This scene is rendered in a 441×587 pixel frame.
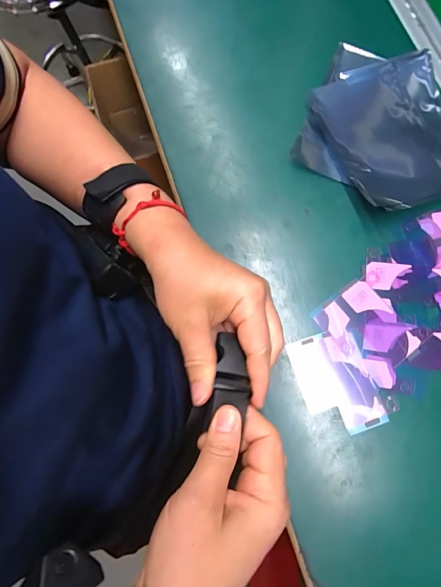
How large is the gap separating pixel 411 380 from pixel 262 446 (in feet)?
0.482

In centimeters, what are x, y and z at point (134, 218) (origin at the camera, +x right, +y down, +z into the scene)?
(-5.7, -5.4, 24.3)

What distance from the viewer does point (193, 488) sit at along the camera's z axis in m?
0.175

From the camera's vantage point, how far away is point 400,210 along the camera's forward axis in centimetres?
27.9

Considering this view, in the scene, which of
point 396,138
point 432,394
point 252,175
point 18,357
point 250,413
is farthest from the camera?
point 252,175

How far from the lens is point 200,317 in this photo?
0.713ft

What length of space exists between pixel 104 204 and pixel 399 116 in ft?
0.928

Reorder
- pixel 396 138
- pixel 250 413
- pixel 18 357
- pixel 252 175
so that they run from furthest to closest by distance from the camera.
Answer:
pixel 252 175
pixel 396 138
pixel 250 413
pixel 18 357

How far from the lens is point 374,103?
29.9 cm

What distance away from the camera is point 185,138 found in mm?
860

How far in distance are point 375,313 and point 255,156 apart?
597mm

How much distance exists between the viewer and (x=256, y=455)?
0.193 metres

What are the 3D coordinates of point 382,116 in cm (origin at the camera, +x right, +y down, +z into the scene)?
(16.1, -17.4, 29.6)

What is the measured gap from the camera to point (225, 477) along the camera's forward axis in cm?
18.2

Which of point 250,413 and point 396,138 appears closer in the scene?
point 250,413

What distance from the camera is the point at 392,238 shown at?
0.276 m

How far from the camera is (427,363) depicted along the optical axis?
0.248m

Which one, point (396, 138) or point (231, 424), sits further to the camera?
point (396, 138)

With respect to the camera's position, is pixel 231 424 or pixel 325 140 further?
pixel 325 140

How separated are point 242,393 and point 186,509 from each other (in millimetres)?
74

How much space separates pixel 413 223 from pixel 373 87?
14.2 centimetres

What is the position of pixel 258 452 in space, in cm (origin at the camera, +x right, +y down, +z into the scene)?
(2.6, 9.8, 19.4)

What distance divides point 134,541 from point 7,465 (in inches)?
7.19
